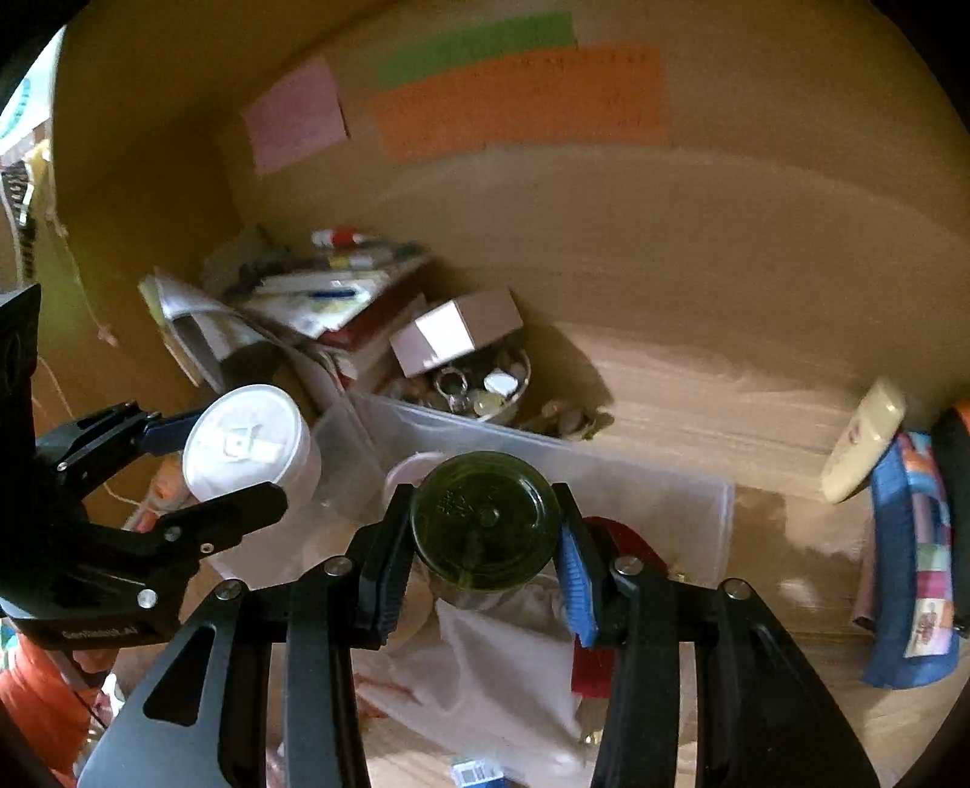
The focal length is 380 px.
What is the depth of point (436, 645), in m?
0.161
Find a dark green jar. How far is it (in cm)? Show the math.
Location: (486, 520)
Opposite edges: (414, 536), (557, 506)
Span in the image = √((557 − 414)² + (536 − 506)²) = 146 px
Physical span ≈ 3.9 cm
Depth = focal length × physical span / span in the image = 380 × 3.9 / 146 = 10.2 cm
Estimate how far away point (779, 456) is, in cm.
22.8
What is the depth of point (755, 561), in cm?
18.0
